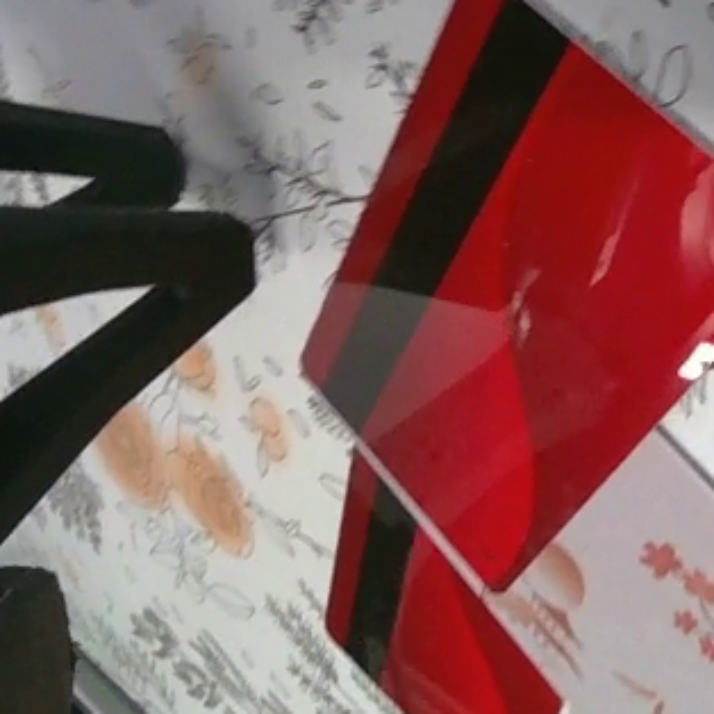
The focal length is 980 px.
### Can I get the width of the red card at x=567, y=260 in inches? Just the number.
2.1

